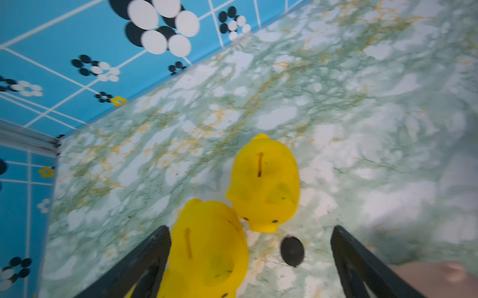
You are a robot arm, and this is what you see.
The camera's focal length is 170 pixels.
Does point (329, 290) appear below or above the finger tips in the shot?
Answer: below
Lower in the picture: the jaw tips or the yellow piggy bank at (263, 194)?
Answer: the jaw tips
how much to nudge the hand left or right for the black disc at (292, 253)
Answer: right by 6.8 cm
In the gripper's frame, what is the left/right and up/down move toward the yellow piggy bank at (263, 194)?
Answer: right by 1.9 cm, then down by 4.9 cm
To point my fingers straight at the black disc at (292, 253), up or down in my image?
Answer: down
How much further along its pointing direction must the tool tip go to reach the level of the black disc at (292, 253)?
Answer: 8.7 cm
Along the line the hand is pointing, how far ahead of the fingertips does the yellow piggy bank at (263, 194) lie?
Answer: 8.3 cm
